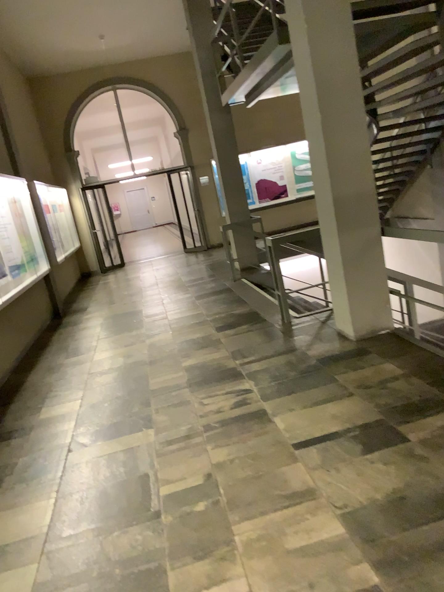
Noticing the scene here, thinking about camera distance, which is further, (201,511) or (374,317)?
(374,317)

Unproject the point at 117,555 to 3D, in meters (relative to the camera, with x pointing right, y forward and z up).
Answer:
(-0.46, 2.18, -1.18)

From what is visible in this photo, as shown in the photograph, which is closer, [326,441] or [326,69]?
[326,441]

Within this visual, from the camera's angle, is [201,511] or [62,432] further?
[62,432]

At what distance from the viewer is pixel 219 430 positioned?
3125 mm

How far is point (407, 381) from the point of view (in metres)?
3.25

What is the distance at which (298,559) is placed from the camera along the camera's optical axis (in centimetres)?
194

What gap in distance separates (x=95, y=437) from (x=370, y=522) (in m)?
2.00

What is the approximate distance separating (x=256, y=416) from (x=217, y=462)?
1.77ft

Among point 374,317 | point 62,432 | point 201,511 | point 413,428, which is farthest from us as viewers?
point 374,317

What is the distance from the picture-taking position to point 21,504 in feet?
9.06

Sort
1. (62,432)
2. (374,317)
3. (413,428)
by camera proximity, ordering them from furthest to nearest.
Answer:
(374,317) > (62,432) > (413,428)

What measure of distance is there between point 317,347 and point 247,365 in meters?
0.62

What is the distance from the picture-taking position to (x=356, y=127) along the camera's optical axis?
3.78m

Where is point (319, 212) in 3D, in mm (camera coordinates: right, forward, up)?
(813, 4059, 635)

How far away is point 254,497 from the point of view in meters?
2.38

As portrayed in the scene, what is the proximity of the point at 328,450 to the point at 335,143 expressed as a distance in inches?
93.6

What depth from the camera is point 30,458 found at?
10.8 ft

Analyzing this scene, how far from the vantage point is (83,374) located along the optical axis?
466cm

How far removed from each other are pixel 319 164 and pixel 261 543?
288 cm

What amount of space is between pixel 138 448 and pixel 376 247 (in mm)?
2471

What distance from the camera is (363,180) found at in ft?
12.8

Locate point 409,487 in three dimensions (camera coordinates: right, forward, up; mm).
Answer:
(854, 2223, -899)
